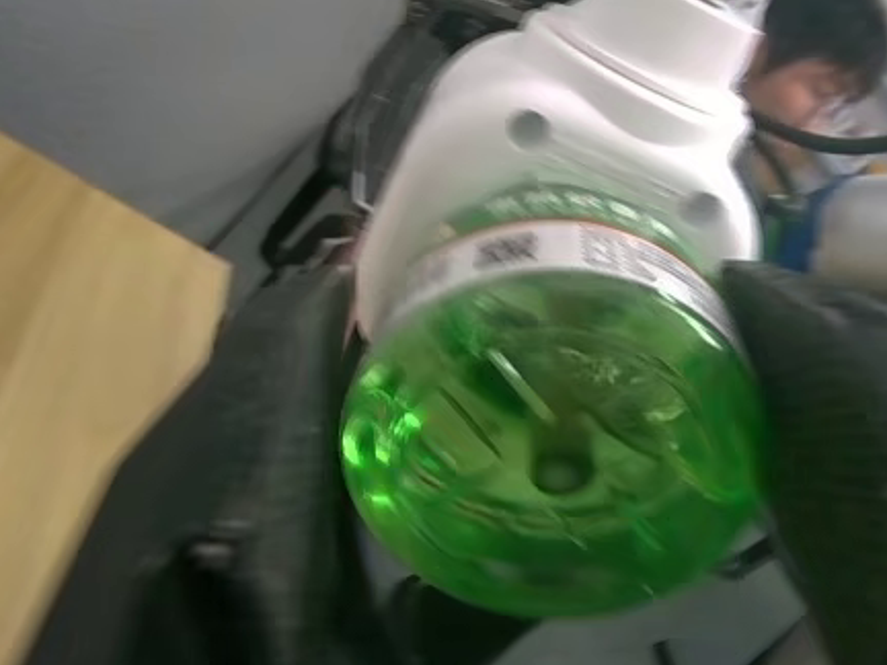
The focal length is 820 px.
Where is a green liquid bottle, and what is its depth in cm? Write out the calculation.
Location: (551, 432)
Edge pixels: (475, 603), (664, 225)
Apparent span = sqrt((664 - 475)^2 + (603 - 225)^2) = 423 px
Actual span: about 4.6 cm
Depth = focal length * actual span / apparent span = 820 * 4.6 / 423 = 8.9 cm
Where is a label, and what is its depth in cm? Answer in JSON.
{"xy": [520, 247], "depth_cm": 8.1}
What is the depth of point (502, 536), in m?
0.087
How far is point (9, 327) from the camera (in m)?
0.403
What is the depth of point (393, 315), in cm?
8.2
